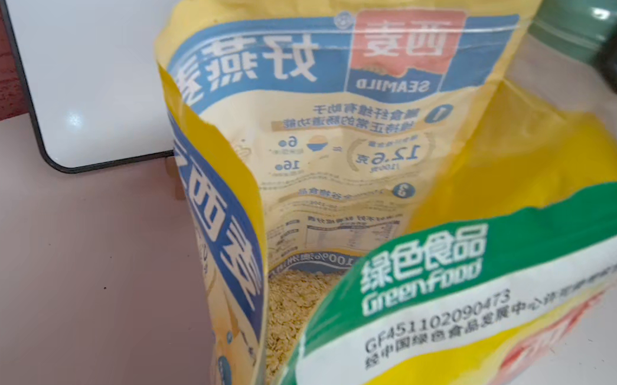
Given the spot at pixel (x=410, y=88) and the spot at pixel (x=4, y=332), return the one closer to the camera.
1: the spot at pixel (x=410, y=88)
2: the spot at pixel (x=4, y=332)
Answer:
1: the spot at pixel (x=410, y=88)
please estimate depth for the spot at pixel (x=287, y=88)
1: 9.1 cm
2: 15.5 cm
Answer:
2: 15.5 cm
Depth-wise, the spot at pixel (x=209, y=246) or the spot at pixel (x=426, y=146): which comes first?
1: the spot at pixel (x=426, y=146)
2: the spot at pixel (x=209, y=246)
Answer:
2: the spot at pixel (x=209, y=246)
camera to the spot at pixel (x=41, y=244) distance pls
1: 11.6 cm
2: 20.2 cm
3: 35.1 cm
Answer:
3: 35.1 cm
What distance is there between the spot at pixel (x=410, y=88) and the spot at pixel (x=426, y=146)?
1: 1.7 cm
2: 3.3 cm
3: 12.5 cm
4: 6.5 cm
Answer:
2: 3.3 cm
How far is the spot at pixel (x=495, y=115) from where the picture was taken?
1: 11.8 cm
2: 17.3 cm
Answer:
2: 17.3 cm
